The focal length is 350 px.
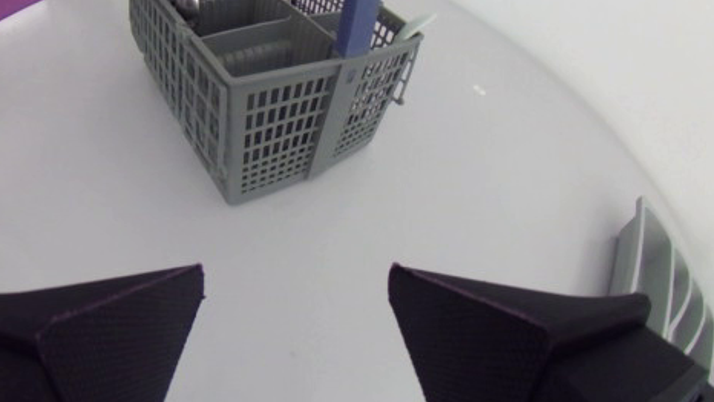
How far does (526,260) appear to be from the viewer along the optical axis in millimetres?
296

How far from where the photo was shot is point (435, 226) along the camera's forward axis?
28.6 centimetres

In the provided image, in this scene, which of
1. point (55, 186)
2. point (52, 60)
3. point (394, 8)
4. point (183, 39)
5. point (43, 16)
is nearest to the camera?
point (183, 39)

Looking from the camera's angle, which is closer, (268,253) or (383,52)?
(383,52)

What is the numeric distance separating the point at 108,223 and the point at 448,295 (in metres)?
0.232

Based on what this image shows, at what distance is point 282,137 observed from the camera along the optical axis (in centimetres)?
20.3

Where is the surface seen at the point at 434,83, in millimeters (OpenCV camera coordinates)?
(100, -144, 411)

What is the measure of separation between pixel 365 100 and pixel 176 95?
13.4 centimetres

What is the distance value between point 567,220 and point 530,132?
5.21 inches

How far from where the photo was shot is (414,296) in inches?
3.66

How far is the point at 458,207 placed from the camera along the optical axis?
30.6 centimetres

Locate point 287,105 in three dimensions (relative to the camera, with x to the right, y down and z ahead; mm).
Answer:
(-37, -53, 183)

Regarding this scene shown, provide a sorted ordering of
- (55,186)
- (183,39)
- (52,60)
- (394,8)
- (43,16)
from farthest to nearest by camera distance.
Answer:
(394,8), (43,16), (52,60), (55,186), (183,39)

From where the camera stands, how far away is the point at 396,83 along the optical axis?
24.7cm

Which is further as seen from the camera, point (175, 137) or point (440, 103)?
point (440, 103)

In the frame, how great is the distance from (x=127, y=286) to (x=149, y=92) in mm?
289

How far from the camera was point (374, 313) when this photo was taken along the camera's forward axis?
0.230m

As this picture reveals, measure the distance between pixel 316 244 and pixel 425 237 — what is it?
8.9 centimetres

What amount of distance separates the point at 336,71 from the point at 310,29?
4.6 cm

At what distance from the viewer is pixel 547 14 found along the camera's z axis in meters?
0.524

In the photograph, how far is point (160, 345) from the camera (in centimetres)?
7.1

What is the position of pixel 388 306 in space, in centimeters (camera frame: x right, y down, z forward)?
(2.3, 7.3, 23.5)
